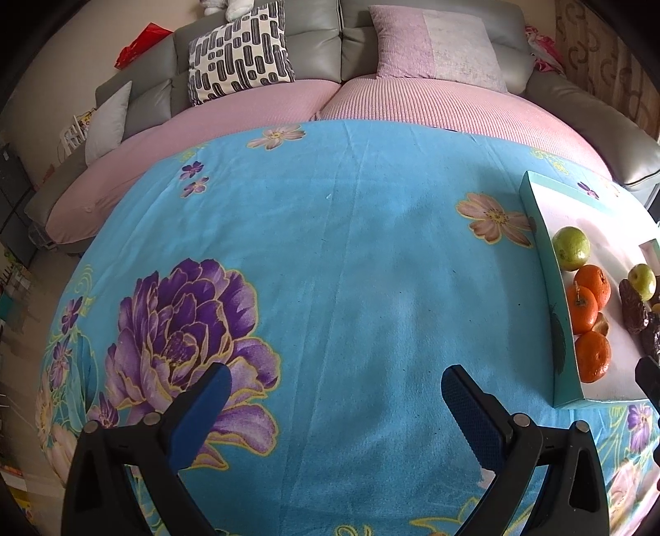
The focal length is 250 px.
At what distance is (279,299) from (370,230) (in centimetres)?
9.1

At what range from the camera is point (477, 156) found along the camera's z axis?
25.3 cm

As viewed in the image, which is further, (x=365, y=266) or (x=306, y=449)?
(x=365, y=266)

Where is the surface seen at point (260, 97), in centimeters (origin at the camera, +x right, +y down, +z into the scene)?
(-19.7, -51.4, 50.6)

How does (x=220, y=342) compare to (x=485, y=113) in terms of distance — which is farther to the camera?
(x=485, y=113)

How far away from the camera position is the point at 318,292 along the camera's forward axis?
172 mm

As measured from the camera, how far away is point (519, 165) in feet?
0.789

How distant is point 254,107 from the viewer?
0.460m

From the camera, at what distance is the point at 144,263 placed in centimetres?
21.0

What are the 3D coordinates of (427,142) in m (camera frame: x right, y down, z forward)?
(0.121, -0.194, 0.273)

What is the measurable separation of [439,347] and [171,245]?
0.258m

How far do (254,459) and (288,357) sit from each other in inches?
2.63

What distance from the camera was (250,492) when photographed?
0.104 meters

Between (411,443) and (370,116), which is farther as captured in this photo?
(370,116)

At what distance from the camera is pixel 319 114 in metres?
0.435

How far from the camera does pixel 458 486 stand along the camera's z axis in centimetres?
9.6

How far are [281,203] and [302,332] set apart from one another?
136 mm

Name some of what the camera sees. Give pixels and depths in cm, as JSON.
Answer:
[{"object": "tray", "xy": [544, 264], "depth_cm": 15.6}]
